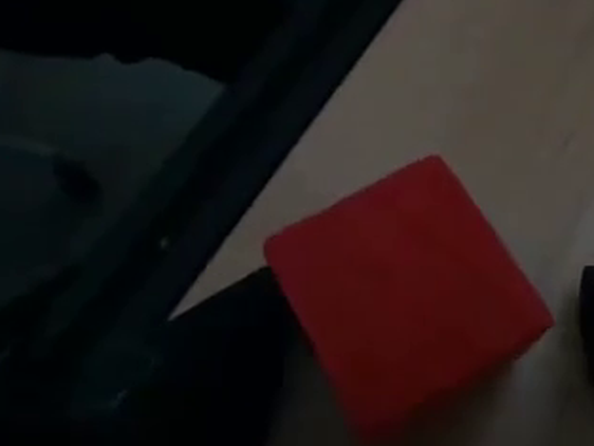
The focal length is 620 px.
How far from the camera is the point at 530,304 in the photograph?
0.08m

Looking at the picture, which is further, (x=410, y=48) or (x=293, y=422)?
(x=410, y=48)

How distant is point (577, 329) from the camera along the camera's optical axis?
0.10 m

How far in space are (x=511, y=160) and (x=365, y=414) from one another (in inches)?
2.38

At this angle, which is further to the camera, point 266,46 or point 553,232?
point 266,46

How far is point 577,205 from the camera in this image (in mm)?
107

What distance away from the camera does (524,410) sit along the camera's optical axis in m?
0.10

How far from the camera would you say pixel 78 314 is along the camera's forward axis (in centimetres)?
11.2

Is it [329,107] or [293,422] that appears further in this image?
[329,107]

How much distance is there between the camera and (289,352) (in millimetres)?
105

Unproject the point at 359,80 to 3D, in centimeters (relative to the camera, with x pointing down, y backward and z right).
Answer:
(-2.9, -12.4, 1.3)

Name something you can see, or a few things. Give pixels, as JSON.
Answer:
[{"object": "red cube", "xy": [408, 293]}]

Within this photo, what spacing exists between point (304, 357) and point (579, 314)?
47mm

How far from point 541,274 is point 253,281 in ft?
0.16

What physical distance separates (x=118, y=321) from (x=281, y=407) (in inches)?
1.26

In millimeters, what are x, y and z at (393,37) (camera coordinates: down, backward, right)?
(-39, -127, 21)

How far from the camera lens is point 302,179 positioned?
4.62 inches

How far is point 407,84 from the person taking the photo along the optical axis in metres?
0.12
